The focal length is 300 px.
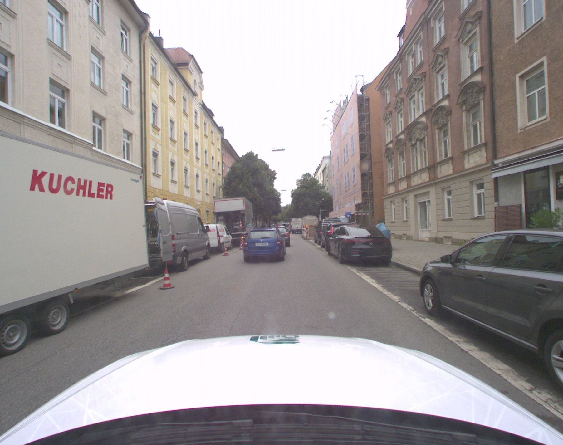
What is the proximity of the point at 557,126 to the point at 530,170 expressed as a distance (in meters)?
1.96

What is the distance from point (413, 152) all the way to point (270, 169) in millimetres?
53151

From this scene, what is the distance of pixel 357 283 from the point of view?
7.81m

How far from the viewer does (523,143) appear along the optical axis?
1180 centimetres

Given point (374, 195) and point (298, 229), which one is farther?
point (298, 229)

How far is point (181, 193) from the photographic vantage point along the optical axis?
29248mm

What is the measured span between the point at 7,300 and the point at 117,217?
2706 mm

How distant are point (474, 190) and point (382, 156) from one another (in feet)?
57.0

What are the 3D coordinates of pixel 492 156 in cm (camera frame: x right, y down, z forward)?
(916, -284, 1350)

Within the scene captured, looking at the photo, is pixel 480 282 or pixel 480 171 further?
pixel 480 171

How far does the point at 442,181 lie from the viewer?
58.5 feet

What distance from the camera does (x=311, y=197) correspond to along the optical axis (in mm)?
58142

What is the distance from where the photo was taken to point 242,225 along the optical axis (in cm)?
2456

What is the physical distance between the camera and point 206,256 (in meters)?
14.5

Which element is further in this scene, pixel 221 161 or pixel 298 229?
pixel 298 229

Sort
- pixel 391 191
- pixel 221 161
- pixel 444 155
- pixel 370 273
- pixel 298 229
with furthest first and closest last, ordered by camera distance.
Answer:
pixel 298 229
pixel 221 161
pixel 391 191
pixel 444 155
pixel 370 273

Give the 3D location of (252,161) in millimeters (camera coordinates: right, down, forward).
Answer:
(-4280, -8781, 44124)

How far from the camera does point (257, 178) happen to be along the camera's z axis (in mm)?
42512

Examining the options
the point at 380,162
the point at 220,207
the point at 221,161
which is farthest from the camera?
the point at 221,161

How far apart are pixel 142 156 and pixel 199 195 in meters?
13.7

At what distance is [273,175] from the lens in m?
72.7

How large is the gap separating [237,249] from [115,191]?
47.3 feet

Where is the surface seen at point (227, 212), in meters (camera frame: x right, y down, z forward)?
(-4.86, -0.83, 26.66)
